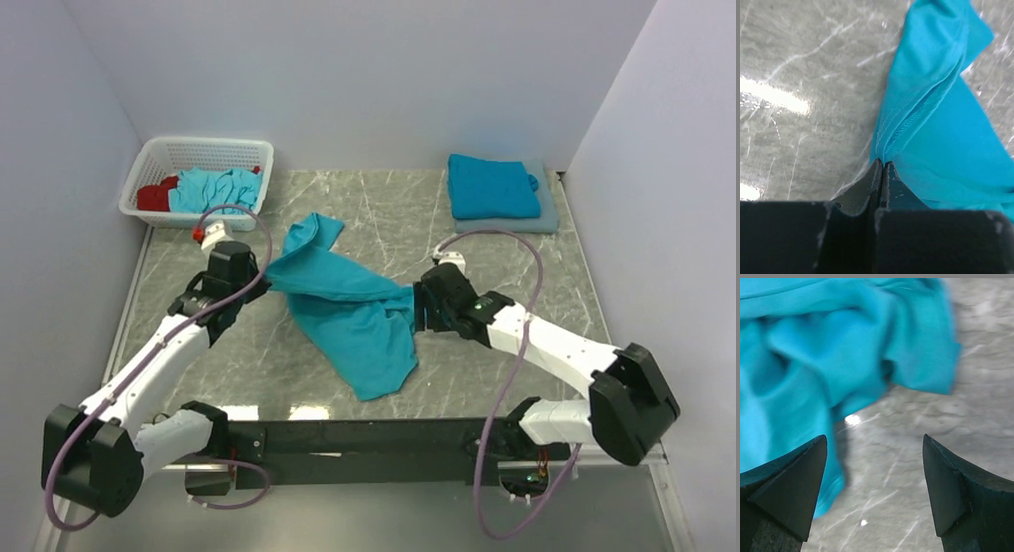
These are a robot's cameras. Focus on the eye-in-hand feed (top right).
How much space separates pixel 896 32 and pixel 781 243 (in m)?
0.304

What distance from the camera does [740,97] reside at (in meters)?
0.236

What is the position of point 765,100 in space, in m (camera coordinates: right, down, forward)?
(-0.117, -0.038, 0.244)

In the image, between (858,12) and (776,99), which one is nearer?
(776,99)

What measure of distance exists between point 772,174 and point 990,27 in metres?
0.380

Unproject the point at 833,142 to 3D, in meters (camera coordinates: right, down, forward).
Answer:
(-0.051, 0.006, 0.268)

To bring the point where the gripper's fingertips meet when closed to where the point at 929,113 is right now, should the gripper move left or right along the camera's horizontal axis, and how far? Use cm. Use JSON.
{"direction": "right", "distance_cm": 6.4}

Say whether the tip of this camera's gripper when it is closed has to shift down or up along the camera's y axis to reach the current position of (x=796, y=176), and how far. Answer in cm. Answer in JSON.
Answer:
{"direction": "down", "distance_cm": 2.5}

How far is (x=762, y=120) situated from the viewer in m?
0.243

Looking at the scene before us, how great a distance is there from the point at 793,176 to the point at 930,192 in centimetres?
17.3

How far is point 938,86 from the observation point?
289mm

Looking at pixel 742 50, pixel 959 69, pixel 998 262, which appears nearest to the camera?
pixel 998 262

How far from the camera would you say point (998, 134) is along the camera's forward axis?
0.356m

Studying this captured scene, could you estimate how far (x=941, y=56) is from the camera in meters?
0.296

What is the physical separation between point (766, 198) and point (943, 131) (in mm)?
233

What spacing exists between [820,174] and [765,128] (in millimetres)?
77

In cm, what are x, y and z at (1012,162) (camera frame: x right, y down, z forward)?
(23.0, 4.4, 36.1)

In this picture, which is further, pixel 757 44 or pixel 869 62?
pixel 869 62

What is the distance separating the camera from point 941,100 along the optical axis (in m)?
0.307

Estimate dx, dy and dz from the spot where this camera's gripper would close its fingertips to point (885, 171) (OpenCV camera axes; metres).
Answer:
(-0.001, 0.000, -0.027)

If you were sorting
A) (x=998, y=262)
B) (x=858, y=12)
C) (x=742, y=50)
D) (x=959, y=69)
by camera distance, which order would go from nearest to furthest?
(x=998, y=262) < (x=742, y=50) < (x=858, y=12) < (x=959, y=69)

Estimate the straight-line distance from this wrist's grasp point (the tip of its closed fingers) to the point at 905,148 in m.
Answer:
0.143

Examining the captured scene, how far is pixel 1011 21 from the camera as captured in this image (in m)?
0.361

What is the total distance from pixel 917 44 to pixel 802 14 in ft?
0.462

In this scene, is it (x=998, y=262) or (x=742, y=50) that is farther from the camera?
(x=742, y=50)

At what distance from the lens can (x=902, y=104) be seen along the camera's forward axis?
0.860ft

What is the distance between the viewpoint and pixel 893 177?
10.8cm
